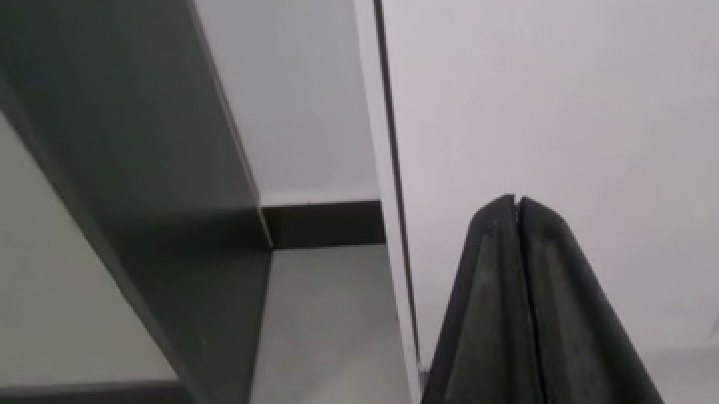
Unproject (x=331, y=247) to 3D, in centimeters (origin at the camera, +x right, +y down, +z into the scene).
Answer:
(-3.2, 5.8, 83.4)

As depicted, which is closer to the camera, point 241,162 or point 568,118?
point 568,118

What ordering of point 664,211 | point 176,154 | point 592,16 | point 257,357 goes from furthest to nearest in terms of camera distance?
point 257,357
point 176,154
point 664,211
point 592,16

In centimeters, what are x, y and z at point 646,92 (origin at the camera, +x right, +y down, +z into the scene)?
(15.6, -6.1, 34.2)

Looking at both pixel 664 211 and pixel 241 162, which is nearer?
pixel 664 211

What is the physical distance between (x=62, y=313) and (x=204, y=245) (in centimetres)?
14.0

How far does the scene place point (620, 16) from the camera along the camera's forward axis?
31.1 centimetres

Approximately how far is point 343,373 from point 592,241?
36.6cm

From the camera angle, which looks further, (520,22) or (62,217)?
(62,217)

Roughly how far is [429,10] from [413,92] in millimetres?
48

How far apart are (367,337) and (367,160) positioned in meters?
0.20

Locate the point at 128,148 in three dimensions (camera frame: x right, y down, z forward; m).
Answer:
(-0.158, -0.036, 0.490)

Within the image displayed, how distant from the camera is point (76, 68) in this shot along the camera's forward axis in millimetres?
432

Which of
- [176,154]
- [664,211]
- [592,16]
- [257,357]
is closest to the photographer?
[592,16]

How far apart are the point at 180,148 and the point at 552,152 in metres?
0.33

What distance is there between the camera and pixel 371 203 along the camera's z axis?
786 mm

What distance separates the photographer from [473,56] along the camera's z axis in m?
0.33

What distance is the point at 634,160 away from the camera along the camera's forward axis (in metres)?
0.38

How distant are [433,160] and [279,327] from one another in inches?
17.18

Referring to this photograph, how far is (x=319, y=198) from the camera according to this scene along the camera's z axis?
78.1 centimetres

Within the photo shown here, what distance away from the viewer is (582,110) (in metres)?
0.35

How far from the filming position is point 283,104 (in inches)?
27.41

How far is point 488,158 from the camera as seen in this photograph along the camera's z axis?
382 mm
